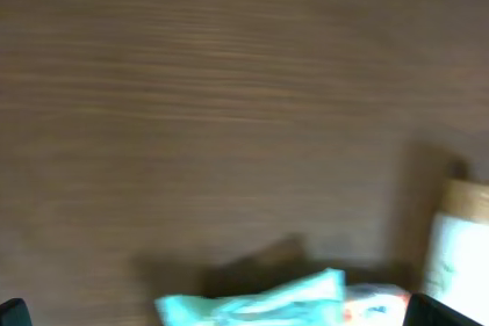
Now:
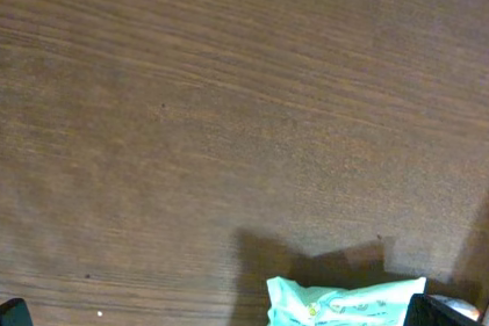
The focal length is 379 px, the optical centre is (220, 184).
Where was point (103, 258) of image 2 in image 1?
hidden
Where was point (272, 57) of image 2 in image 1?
[131, 73]
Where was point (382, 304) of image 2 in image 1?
[300, 304]
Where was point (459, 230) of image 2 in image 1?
[375, 212]
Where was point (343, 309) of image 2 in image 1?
[255, 316]
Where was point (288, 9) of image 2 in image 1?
[137, 22]
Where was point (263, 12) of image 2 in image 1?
[111, 29]
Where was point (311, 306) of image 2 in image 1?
[215, 320]
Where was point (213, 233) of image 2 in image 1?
[109, 260]
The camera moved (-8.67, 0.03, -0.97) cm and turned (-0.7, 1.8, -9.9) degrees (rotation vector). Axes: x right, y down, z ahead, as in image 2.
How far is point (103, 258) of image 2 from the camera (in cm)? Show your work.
Same point in image 1: hidden, so can't triangulate
Depth ≈ 25.8 cm
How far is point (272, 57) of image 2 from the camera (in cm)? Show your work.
Same point in image 1: (131, 73)
Lens distortion: small
Corrected for the turn = (131, 73) rotated by (0.7, -1.8, 9.9) degrees = (139, 52)
Parallax in x = 139 − 272 = -133 px
Pixels from centre = 139 − 220 = -81 px
Depth = (focal length × move right − pixels from centre × move ahead) ÷ parallax = (379 × (-8.67) − (-81) × (-0.97)) ÷ (-133) = (-3285.93 − 78.57) ÷ (-133) = -3364.5 ÷ (-133) = 25.3 cm
